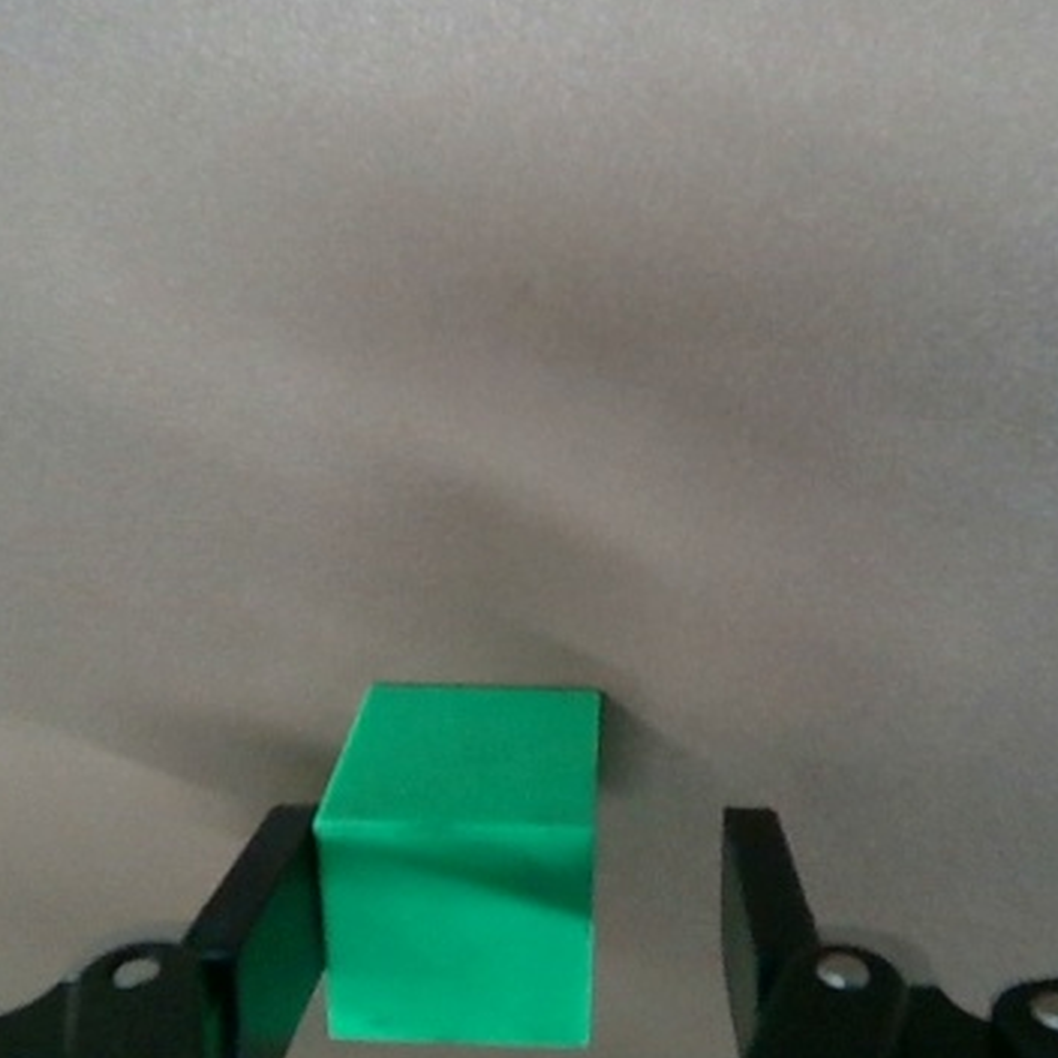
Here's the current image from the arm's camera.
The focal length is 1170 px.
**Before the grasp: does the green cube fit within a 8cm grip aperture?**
yes

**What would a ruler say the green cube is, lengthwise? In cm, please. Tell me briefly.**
It's 4.8cm long.

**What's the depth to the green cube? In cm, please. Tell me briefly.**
Maybe 14.6cm.

